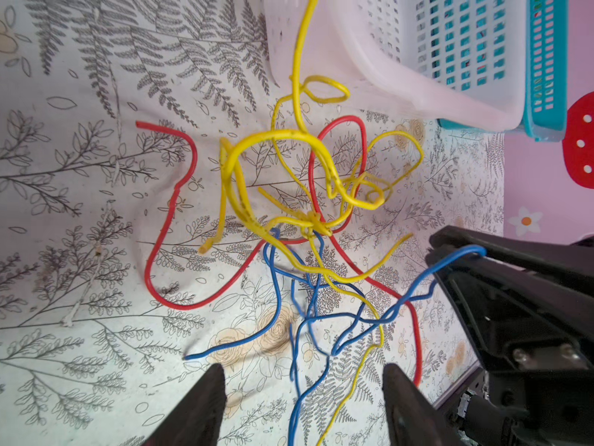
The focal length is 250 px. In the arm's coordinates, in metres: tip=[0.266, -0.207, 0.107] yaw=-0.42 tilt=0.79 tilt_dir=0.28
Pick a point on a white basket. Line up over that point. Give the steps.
White basket: at (381, 61)
Spot straight below the gripper: (215, 315)
Gap right in the picture ≈ 0.034 m
Gap up in the picture ≈ 0.120 m
Picture right, in the arm's axes = (cos(yaw), sin(yaw)) = (cos(-0.42), sin(-0.42)) = (0.913, -0.408)
Picture up, in the arm's axes = (-sin(yaw), cos(yaw)) = (0.408, 0.913)
Move = gap right × picture right + gap up × picture up = 0.034 × (0.913, -0.408) + 0.120 × (0.408, 0.913) = (0.080, 0.096) m
Target = tip + move = (0.266, -0.207) + (0.080, 0.096) = (0.346, -0.111) m
Length of the move = √(0.080² + 0.096²) = 0.125 m
Lined up before the move (within 0.02 m)? 0.125 ≥ 0.02, so no
